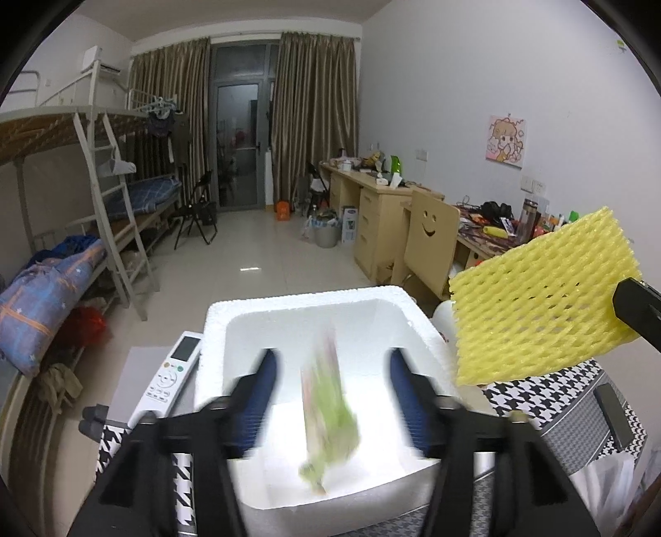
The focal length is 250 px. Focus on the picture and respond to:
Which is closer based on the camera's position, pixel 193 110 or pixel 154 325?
pixel 154 325

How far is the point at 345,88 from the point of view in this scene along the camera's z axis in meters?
2.747

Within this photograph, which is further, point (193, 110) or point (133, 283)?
point (193, 110)

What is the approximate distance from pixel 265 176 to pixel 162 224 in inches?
62.71

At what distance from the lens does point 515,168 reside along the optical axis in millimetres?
1052

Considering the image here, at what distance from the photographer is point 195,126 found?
2.512 meters

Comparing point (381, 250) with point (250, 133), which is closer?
point (381, 250)

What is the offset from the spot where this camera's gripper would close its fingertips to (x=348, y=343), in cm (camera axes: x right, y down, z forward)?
(1.6, 1.8, 10.6)

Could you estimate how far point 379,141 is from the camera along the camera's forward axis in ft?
8.508

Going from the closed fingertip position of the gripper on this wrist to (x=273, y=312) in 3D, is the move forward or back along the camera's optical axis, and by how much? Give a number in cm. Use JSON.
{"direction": "forward", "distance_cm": 6.8}

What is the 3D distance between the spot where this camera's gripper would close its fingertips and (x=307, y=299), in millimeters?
88

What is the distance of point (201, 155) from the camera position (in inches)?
108.53

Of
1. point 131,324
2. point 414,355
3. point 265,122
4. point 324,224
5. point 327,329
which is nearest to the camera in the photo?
point 414,355

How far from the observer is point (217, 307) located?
19.3 cm

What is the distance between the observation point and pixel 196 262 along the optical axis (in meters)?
2.125

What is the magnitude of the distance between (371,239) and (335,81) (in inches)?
103.57

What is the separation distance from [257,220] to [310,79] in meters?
2.131

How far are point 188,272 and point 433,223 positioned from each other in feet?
6.447

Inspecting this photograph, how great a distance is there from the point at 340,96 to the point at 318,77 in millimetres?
422

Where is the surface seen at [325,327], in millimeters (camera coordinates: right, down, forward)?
(-6, 35, 220)

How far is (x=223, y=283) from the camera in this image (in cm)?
187.7

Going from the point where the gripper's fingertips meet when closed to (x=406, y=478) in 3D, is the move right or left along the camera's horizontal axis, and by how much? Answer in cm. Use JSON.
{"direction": "right", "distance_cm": 3.6}

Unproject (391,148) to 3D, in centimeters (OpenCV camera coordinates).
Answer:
(63.2, -149.1, 238.3)

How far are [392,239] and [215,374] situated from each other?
1782 millimetres

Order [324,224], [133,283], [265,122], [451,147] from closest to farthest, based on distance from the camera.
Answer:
[451,147]
[133,283]
[324,224]
[265,122]

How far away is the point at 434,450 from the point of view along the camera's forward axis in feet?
0.205

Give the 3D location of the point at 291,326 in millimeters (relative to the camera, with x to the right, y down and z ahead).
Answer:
(-34, 32, 208)
